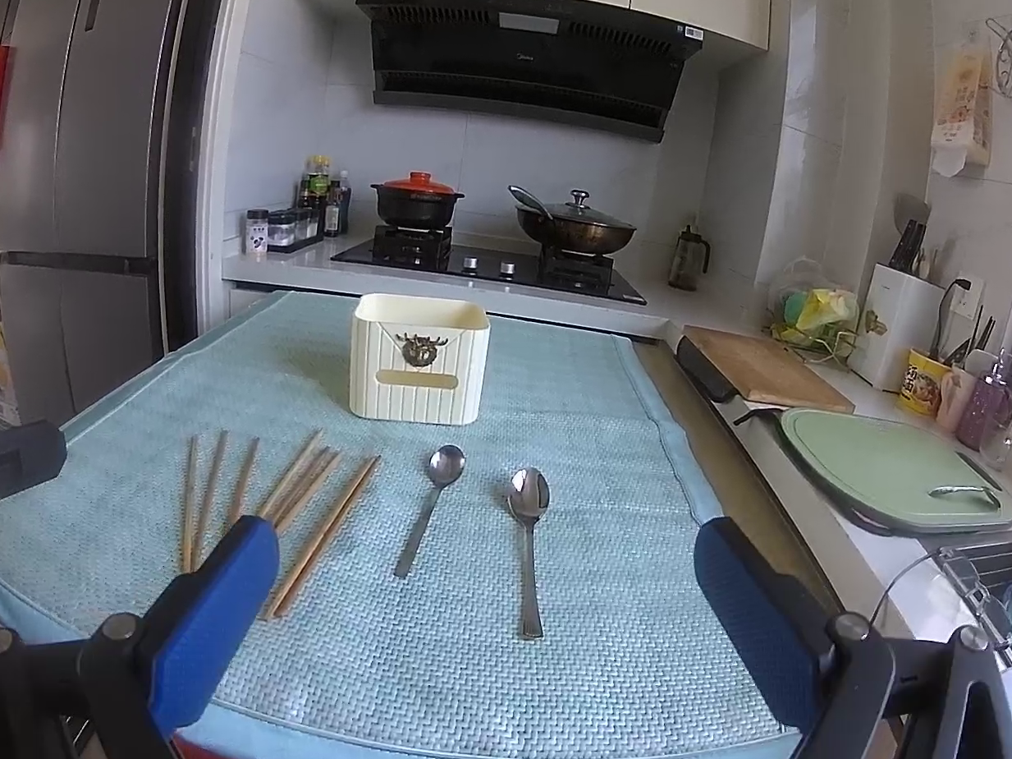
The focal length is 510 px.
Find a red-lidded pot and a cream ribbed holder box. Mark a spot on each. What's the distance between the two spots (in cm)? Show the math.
Red-lidded pot: at (417, 202), depth: about 122.2 cm
Cream ribbed holder box: at (417, 351), depth: about 57.2 cm
Difference in the image plane: about 41.1 cm
Depth difference = 122.2 - 57.2 = 65.0 cm
Straight-line distance = sqrt(difference in the image plane^2 + depth difference^2) = sqrt(41.1^2 + 65.0^2) = 76.9 cm
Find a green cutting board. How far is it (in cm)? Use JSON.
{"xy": [882, 466], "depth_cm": 46.7}
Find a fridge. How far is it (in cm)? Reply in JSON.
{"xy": [80, 165], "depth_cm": 92.7}
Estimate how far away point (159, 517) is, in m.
0.371
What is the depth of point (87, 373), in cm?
113.8
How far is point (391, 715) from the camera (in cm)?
25.4
